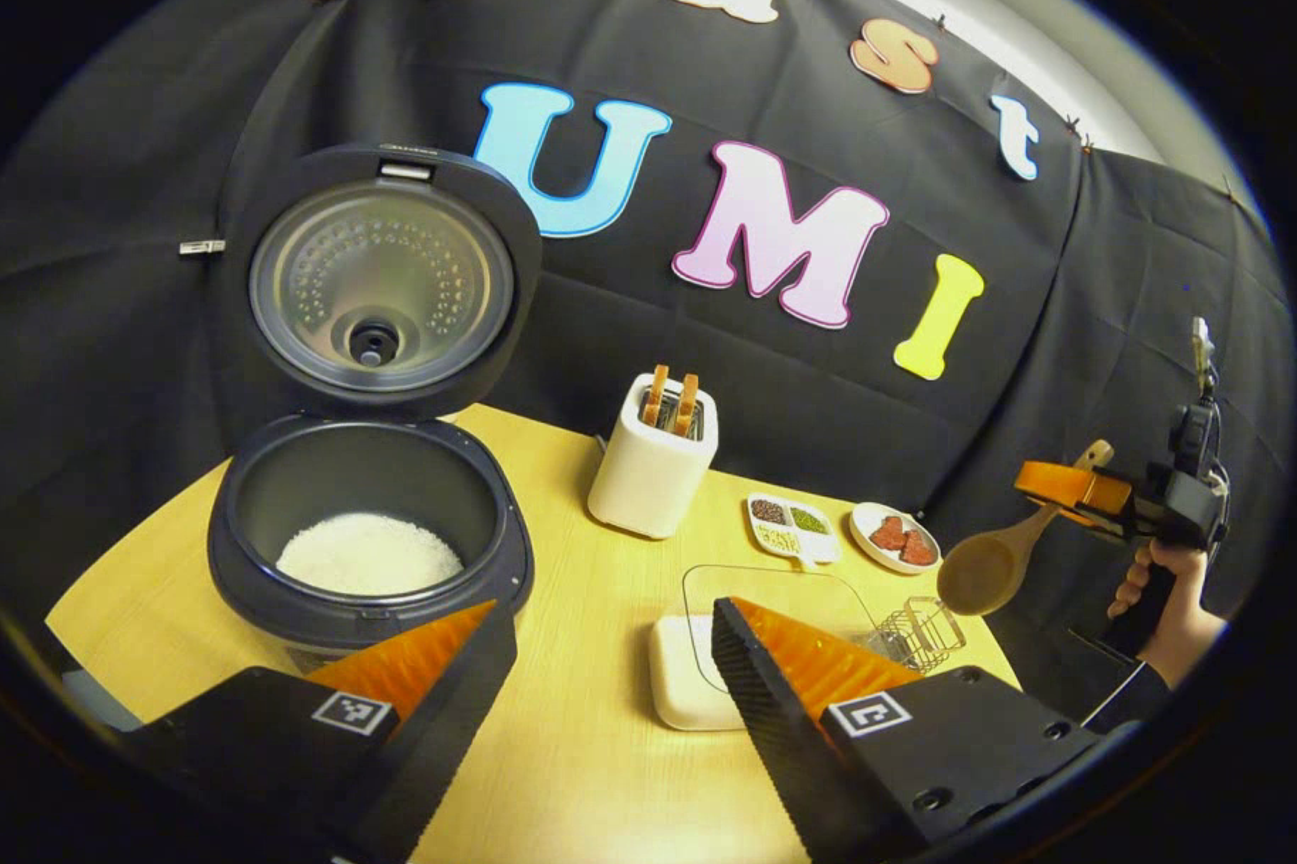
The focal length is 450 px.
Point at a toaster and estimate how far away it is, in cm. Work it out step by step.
Pixel: (653, 457)
Endpoints: (608, 439), (704, 474)
Size in pixels = √((704 − 608)² + (474 − 439)²) = 102 px
Physical size ≈ 12.5 cm
Distance from the camera = focal length × physical size ÷ size in pixels = 450 × 12.5 ÷ 102 = 55.1 cm
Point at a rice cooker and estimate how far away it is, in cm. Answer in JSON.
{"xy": [366, 529], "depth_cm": 36.6}
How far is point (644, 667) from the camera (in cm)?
37.3
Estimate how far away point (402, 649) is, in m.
0.099
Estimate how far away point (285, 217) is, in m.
0.224
